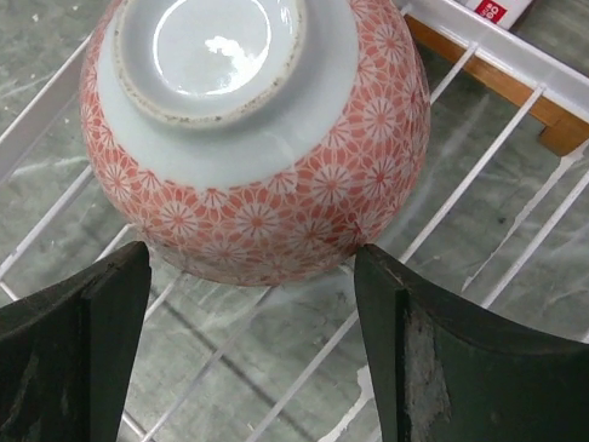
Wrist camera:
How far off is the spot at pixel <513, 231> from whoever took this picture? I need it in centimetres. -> 19.1 centimetres.
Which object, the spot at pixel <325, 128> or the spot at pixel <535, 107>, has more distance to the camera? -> The spot at pixel <535, 107>.
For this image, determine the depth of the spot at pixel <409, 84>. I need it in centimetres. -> 12.5 centimetres.
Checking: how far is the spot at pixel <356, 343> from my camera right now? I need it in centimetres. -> 19.5 centimetres.
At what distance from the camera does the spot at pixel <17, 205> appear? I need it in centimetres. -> 22.3 centimetres.
